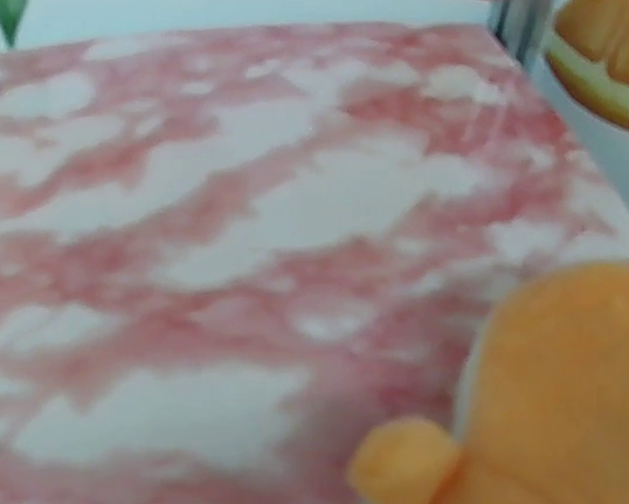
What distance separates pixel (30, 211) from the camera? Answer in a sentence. The depth at pixel (30, 211) is 346 mm.
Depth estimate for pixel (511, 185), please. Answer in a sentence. Looking through the camera, pixel (511, 185) is about 406 mm away.
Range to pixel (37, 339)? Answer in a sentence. The depth of pixel (37, 339) is 296 mm.
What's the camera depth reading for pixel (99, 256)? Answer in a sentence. The camera sees pixel (99, 256) at a depth of 331 mm.
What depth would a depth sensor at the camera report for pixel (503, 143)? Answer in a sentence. The depth at pixel (503, 143) is 432 mm.
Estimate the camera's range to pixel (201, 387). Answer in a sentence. From the lens, pixel (201, 387) is about 292 mm away.
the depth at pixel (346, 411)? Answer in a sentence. The z-distance from the camera to pixel (346, 411) is 293 mm.
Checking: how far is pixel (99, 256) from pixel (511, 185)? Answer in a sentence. The 3D distance between pixel (99, 256) and pixel (511, 185) comes to 215 mm.
